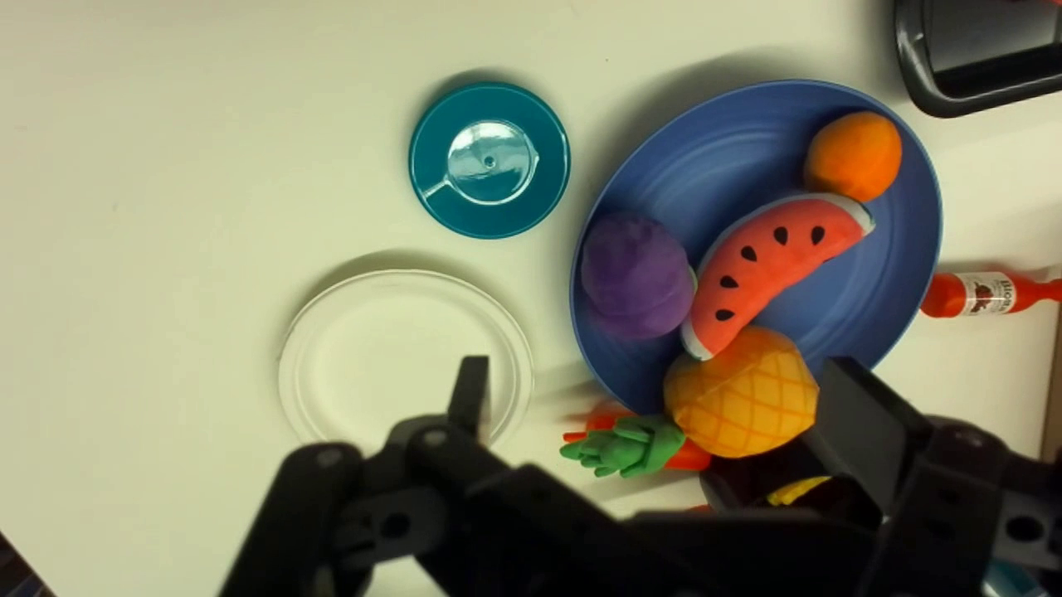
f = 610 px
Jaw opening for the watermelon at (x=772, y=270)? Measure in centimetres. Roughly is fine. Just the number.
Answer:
5
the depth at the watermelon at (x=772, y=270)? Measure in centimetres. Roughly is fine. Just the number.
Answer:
38
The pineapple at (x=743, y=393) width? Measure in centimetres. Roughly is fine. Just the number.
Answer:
9
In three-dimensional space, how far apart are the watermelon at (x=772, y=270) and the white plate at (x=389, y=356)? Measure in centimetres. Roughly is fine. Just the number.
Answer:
27
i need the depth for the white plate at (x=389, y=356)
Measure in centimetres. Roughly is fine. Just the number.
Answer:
44
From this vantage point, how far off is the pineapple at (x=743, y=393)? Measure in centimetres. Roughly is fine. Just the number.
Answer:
40
